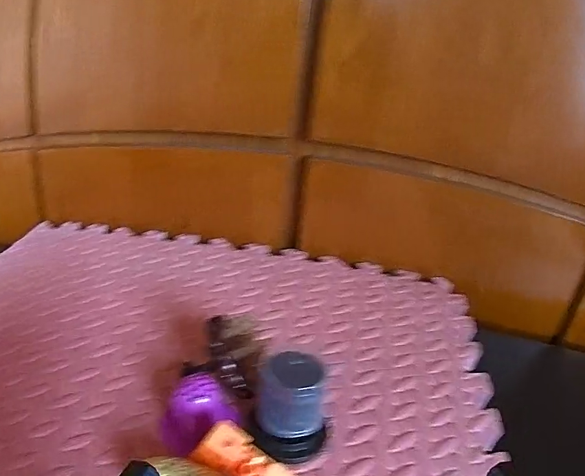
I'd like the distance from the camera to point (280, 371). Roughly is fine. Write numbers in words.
twenty-four centimetres

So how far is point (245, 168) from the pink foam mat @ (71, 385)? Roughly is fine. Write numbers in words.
thirty-one centimetres

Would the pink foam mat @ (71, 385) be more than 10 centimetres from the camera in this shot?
yes

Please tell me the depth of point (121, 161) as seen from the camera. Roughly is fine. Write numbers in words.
fifty-one centimetres

